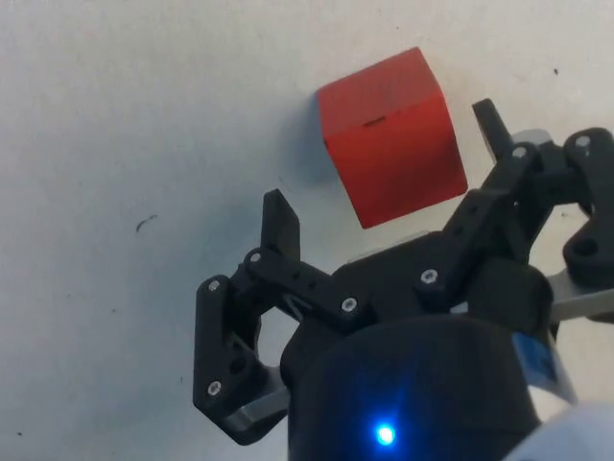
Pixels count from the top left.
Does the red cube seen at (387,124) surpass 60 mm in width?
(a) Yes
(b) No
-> b
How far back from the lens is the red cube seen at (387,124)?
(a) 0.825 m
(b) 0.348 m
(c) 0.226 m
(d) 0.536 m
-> c
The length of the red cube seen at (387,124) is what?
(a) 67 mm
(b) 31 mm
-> a
